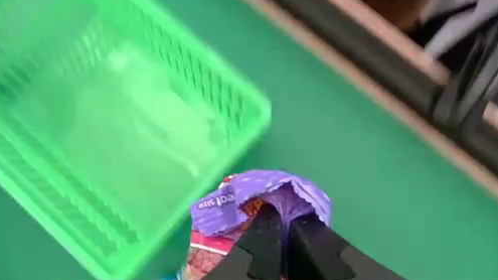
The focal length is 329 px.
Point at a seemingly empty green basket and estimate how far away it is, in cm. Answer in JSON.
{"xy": [77, 120], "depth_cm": 21.1}
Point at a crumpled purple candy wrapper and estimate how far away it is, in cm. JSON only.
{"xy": [258, 201], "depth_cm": 10.1}
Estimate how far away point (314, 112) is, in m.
0.211
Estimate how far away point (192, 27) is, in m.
0.219
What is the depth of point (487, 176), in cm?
20.2
